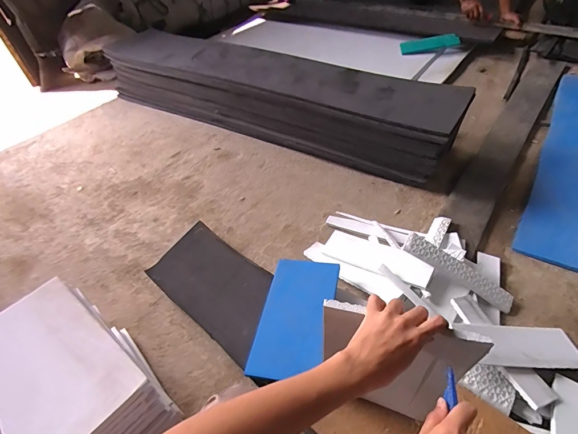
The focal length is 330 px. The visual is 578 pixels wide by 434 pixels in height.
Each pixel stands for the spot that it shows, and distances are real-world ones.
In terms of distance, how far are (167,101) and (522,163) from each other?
1443 mm

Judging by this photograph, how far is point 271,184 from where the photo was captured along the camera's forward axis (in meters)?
1.134

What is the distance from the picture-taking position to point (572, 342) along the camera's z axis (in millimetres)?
694

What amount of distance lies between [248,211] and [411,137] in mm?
532

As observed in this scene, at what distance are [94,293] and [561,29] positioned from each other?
94.37 inches

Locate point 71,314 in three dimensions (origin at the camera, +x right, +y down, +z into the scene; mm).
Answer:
(-352, 158, 537)

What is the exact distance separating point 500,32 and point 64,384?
2258 mm

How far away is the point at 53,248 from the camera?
39.32 inches

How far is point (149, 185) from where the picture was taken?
1168 mm

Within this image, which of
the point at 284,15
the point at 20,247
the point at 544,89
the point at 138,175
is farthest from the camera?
the point at 284,15

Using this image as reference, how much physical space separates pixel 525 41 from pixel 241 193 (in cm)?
172.1

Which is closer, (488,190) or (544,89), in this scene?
(488,190)

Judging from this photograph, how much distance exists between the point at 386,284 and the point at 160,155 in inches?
37.83

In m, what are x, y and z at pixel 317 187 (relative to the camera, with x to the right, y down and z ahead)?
(0.094, -0.098, 1.104)

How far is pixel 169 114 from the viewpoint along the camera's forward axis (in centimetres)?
153.5

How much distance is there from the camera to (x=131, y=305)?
862 mm

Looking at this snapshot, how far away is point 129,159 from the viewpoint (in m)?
1.273

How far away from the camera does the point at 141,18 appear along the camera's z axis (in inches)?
86.10

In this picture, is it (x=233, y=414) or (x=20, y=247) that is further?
(x=20, y=247)

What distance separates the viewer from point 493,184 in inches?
41.12

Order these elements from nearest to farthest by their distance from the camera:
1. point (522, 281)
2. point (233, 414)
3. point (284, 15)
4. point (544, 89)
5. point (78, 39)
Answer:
point (233, 414)
point (522, 281)
point (544, 89)
point (78, 39)
point (284, 15)

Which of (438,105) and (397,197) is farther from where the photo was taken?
(397,197)

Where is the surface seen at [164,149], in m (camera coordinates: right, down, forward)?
(-0.483, -0.262, 1.285)
